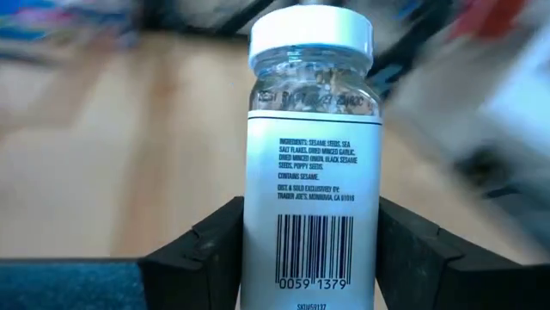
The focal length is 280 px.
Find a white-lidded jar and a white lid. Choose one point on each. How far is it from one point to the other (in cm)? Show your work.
White-lidded jar: at (314, 145), depth ≈ 7.7 cm
White lid: at (301, 25), depth ≈ 7.8 cm
Difference in the image plane ≈ 3.4 cm
Depth difference = 7.8 - 7.7 = 0.1 cm
Distance = √(difference in the image plane² + depth difference²) = √(3.4² + 0.1²) = 3.4 cm
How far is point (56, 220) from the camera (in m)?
0.181
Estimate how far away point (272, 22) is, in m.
0.081
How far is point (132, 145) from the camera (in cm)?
25.1
